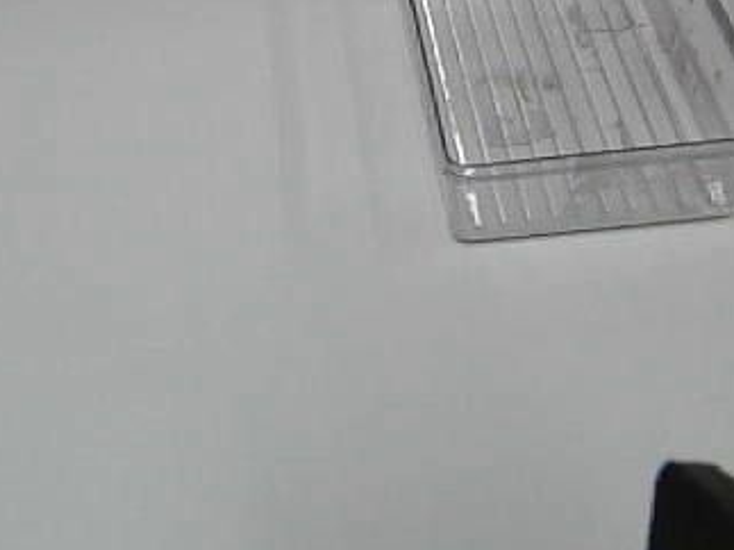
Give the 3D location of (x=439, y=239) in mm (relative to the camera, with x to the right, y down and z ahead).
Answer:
(31, -15, 475)

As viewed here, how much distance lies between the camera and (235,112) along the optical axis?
20.80 inches

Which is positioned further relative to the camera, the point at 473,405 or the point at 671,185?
the point at 671,185

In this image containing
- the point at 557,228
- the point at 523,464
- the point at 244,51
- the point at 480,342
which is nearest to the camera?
the point at 523,464

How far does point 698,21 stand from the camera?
50.6 centimetres

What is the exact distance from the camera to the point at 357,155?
0.509 metres

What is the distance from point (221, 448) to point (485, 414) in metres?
0.098

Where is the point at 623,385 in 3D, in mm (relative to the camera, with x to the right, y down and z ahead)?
(96, 41, 428)

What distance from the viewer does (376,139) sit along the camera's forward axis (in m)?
0.515

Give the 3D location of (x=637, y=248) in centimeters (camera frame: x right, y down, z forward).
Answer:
(11.2, -1.1, 47.2)

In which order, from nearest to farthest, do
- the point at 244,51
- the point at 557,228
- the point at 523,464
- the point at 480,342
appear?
the point at 523,464 → the point at 480,342 → the point at 557,228 → the point at 244,51

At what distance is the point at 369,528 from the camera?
390 millimetres

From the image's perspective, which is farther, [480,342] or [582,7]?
[582,7]

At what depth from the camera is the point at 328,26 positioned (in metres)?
0.568

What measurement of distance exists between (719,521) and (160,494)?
318mm

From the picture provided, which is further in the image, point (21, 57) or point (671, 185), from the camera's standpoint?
point (21, 57)

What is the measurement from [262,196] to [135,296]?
0.245 ft

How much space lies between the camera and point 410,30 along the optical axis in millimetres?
540

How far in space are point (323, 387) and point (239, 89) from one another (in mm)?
179

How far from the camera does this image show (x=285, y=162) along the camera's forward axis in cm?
50.6

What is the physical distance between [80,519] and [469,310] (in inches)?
6.67

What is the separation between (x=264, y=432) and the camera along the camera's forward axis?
1.361ft

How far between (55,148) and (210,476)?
0.193 metres
